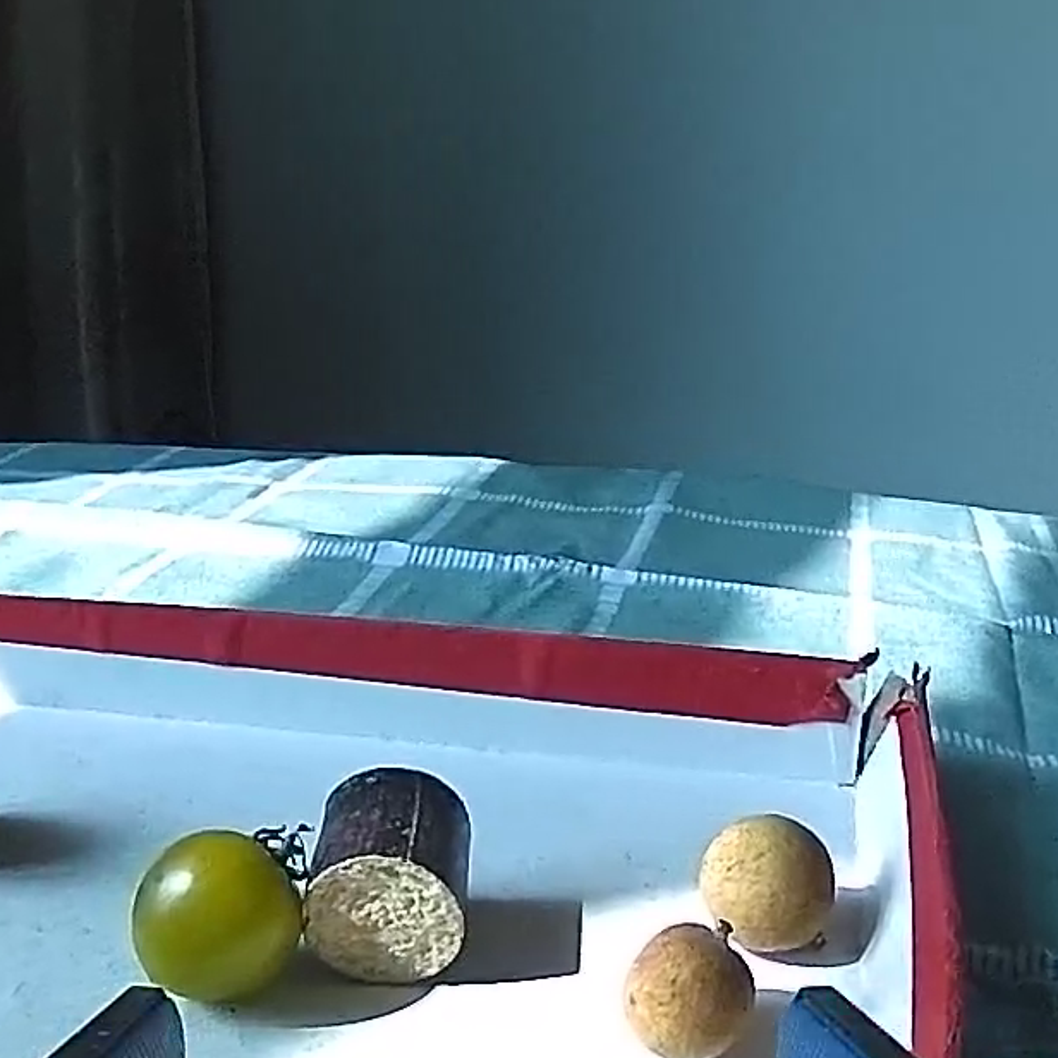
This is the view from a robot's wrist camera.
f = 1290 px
A curtain drawn sideways across the camera's view hides the tan longan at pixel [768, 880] sooner than the green tomato at pixel [215, 904]. Was it drawn from the right or left?
=> Right.
After rotating the image 360 degrees, does the green tomato at pixel [215, 904] appear to the left of the tan longan?
=> Yes.
